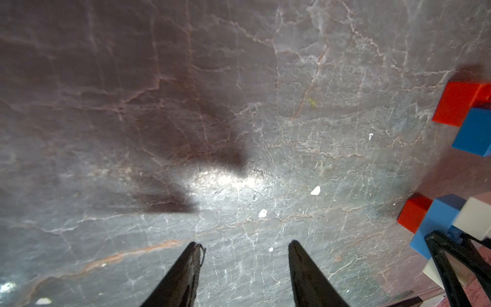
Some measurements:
Q: Can you tell how far the blue square brick at (445, 207) is from the camera, in mm? Digits only.
A: 172
Q: Which direction, left or right, aligns the end effector with the blue square brick at (445, 207)?
A: right
